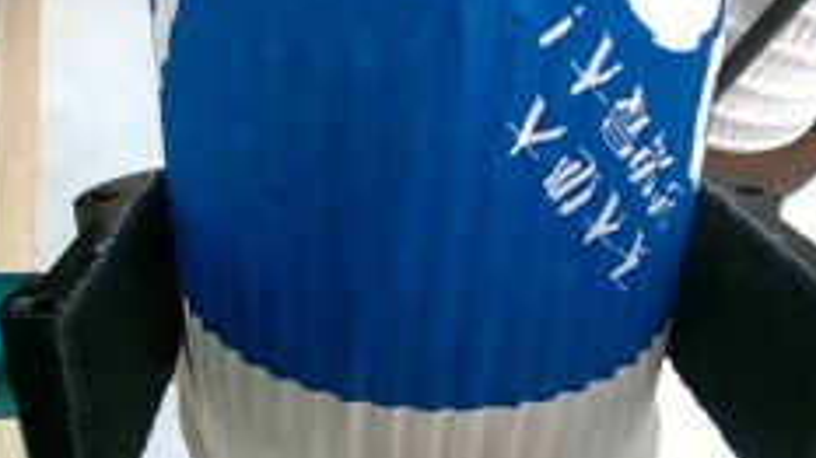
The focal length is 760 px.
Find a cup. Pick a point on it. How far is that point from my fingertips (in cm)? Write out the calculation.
Where the fingertips would meet: pixel (417, 305), depth ≈ 11.2 cm
Cup: pixel (436, 8), depth ≈ 6.4 cm
Forward = object depth - fingertip depth = 6.4 - 11.2 = -4.8 cm
Right of the fingertips ≈ -0.2 cm
Down from the fingertips ≈ -2.8 cm
Straight-line distance = √(forward² + right² + down²) = √((-4.8)² + (-0.2)² + (-2.8)²) = 5.6 cm
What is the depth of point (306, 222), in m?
0.07
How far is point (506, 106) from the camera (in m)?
0.07
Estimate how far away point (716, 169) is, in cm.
24.5
